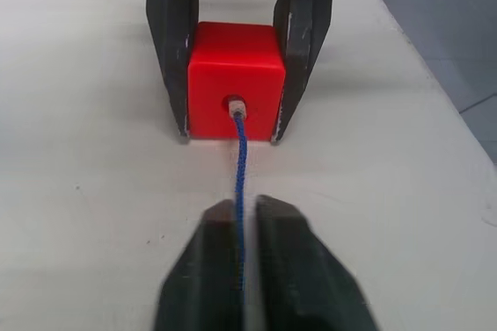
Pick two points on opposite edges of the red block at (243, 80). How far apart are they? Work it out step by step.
True size ~ 2.9 cm
Endpoints: (188, 79), (284, 82)
Size in the image = sqrt((284 - 188)**2 + (82 - 79)**2) = 96 px
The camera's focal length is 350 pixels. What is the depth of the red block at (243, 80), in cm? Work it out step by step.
Depth = focal length * true size / size in the image = 350 * 2.9 / 96 = 10.6 cm
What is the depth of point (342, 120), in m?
0.128
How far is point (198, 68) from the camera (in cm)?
10.4
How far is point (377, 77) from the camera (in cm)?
14.6
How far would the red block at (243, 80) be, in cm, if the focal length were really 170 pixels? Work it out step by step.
Depth = focal length * true size / size in the image = 170 * 2.9 / 96 = 5.1 cm
